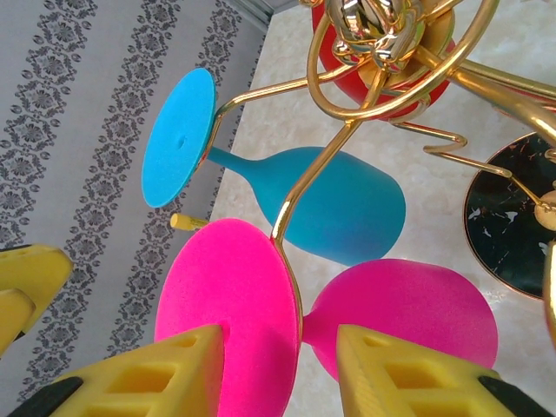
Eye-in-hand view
- estimated depth of the spot at pixel 370,31: 10 centimeters.
- depth of the spot at pixel 377,271: 18 centimeters.
- nearer to lens (the spot at pixel 500,122 / the spot at pixel 178,175): The spot at pixel 178,175.
- sensor-to-spot at pixel 179,223 distance: 62 centimeters.
- camera range to the spot at pixel 514,314: 31 centimeters.
- depth to the spot at pixel 514,381: 30 centimeters.
